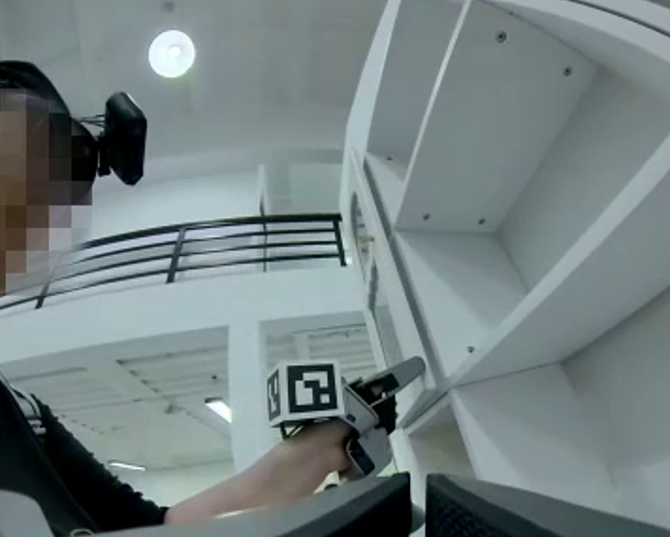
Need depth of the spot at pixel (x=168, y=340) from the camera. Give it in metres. 2.103 m
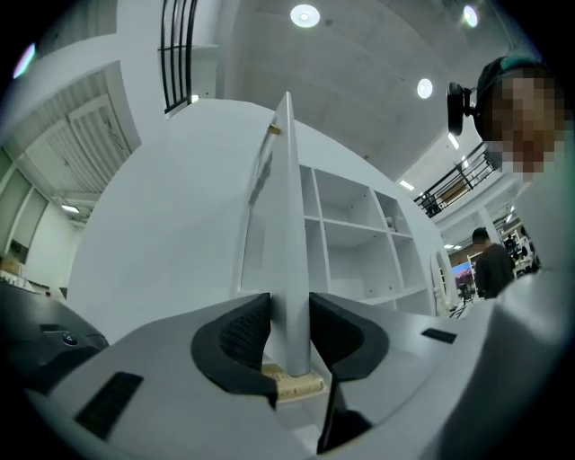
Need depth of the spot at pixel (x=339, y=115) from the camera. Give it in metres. 3.464 m
